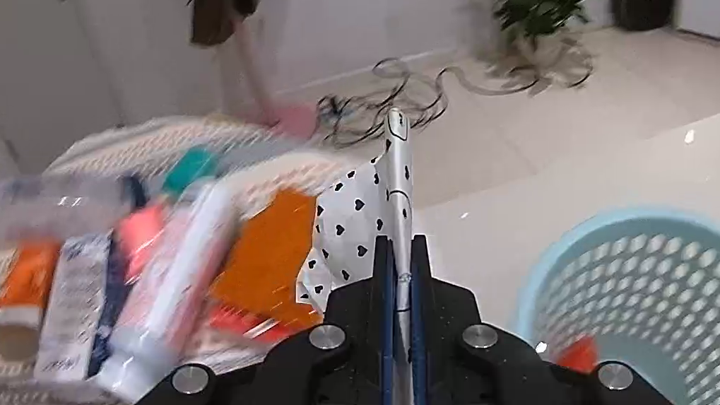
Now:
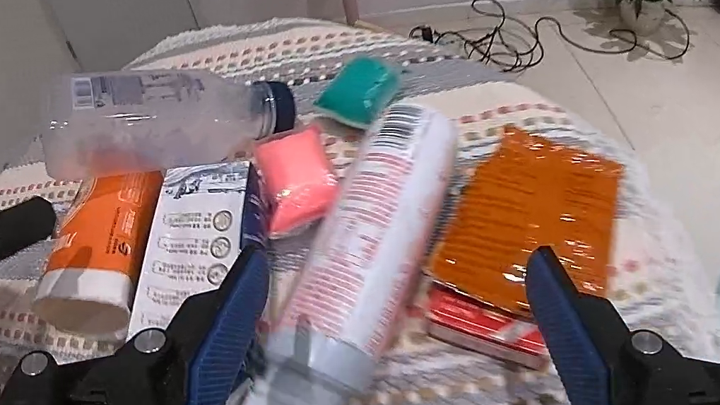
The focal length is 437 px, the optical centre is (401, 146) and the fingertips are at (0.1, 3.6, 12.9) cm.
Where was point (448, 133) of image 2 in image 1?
[223, 201]
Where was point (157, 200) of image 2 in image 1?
[58, 261]
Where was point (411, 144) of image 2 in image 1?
[192, 210]
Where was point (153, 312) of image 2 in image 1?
[55, 332]
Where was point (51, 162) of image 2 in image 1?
out of view
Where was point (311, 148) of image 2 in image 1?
[153, 218]
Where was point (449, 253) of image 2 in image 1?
[225, 278]
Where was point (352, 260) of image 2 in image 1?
[150, 286]
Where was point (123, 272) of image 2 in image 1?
[37, 305]
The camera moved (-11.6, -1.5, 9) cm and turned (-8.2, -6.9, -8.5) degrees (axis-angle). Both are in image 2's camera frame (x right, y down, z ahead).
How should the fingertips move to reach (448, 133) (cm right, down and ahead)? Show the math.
Match in image 1: (223, 201)
Lens distortion: too large to triangulate
Depth ≈ 21.9 cm
Right of the camera = (x − centre x) × depth / focal length = (448 − 401) × 21.9 / 437 = 2.4 cm
Down from the camera = (y − centre y) × depth / focal length = (133 − 146) × 21.9 / 437 = -0.7 cm
From the fingertips = (right, down, depth) − fingertips = (2.4, -0.7, 21.9) − (0.1, 3.6, 12.9) = (2.3, -4.3, 9.0) cm
Is that point where the fingertips would close? no
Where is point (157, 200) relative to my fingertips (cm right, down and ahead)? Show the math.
Match in image 1: (58, 261)
Lens distortion: too large to triangulate
Depth ≈ 21.5 cm
Right of the camera ≈ -13.6 cm
Down from the camera ≈ 3.0 cm
From the fingertips = (right, down, depth) − fingertips = (-13.6, 3.0, 21.5) − (0.1, 3.6, 12.9) = (-13.7, -0.6, 8.6) cm
Is that point where the fingertips would close? no
